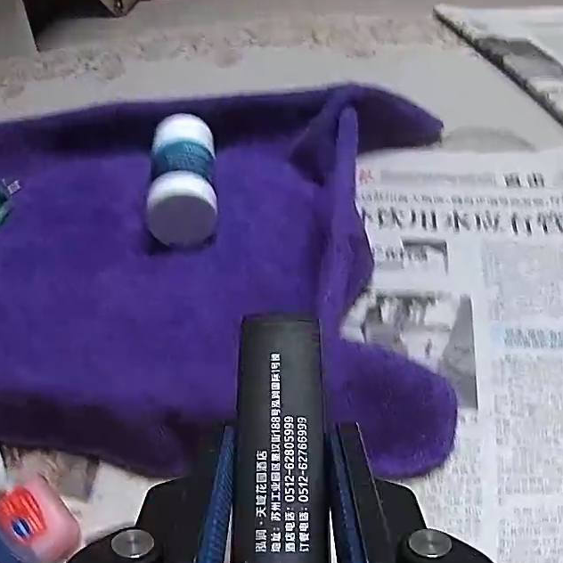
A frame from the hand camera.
<question>Which way should a wrist camera swing, right or left, to re-center its view from the bottle at pixel (183, 191) to the black lighter?</question>
<answer>right</answer>
<question>Counting items across the picture from one side, which side, left or right, should you count from for the black lighter to be counted after the bottle at pixel (183, 191)?</question>
<answer>left</answer>
<question>Would the black lighter need a longer hook than the bottle at pixel (183, 191) to pull it in to the camera?</question>
<answer>no</answer>
